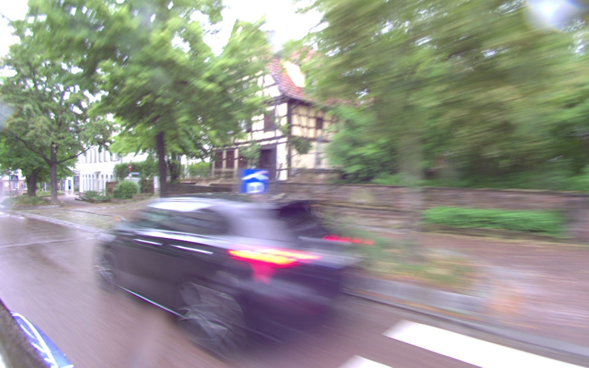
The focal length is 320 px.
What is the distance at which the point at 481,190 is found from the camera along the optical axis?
27.8 ft

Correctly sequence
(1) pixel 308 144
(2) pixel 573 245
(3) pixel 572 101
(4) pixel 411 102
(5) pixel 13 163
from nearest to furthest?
(4) pixel 411 102
(2) pixel 573 245
(3) pixel 572 101
(1) pixel 308 144
(5) pixel 13 163

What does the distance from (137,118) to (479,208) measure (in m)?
11.9

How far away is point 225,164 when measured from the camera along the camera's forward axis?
23164 mm

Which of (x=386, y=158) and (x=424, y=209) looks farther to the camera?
(x=386, y=158)

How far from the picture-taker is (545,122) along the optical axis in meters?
7.51

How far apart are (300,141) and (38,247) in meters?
13.7

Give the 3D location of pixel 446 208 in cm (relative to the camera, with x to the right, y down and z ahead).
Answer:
(428, 68, 897)

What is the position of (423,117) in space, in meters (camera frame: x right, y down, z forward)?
(1.74, -0.88, 4.28)

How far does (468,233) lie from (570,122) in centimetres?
340

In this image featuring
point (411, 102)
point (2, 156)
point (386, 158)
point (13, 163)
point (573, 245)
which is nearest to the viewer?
point (411, 102)

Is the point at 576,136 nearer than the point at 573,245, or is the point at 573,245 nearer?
the point at 573,245

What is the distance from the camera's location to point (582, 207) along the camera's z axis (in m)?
6.56

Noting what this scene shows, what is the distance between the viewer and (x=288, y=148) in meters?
18.7

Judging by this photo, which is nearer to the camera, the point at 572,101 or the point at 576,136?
the point at 572,101

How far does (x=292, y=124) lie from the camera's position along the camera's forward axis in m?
18.7

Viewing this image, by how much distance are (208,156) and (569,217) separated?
18353 millimetres

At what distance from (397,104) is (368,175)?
6613 millimetres

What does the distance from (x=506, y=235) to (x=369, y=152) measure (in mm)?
4542

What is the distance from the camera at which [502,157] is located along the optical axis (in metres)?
9.20

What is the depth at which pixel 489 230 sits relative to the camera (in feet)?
26.1

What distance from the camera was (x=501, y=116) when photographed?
7.41 m

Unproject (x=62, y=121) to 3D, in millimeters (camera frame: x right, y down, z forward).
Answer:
(-16871, -4409, 22830)
